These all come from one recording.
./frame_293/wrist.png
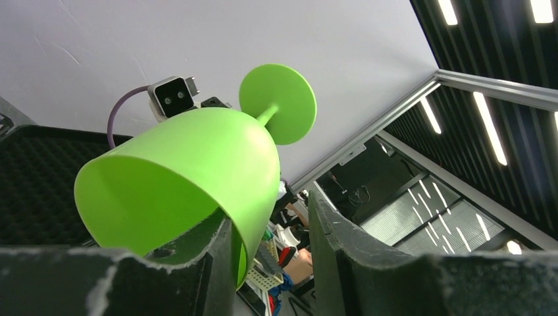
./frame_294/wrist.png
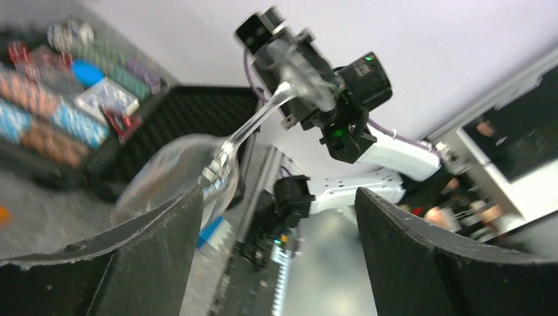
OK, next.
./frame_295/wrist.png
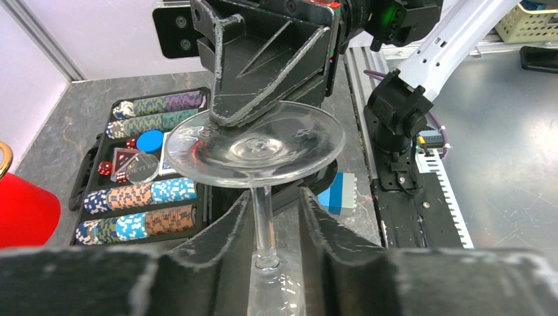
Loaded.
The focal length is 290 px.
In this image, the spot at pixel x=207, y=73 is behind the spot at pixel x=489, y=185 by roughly 0.23 m.
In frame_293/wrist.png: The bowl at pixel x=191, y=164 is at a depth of 0.12 m.
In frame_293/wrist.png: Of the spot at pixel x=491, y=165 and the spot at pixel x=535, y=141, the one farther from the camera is the spot at pixel x=491, y=165.
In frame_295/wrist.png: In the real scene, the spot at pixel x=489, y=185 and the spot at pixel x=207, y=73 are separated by 0.64 m, point to point.
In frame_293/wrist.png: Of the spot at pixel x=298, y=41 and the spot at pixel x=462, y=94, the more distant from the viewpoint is the spot at pixel x=462, y=94.
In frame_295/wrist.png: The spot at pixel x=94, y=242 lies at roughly 0.42 m from the camera.
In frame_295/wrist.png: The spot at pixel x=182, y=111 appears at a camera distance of 0.54 m.
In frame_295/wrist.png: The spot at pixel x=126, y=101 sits 0.58 m from the camera.
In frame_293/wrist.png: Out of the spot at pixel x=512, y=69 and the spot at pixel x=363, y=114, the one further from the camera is the spot at pixel x=512, y=69.
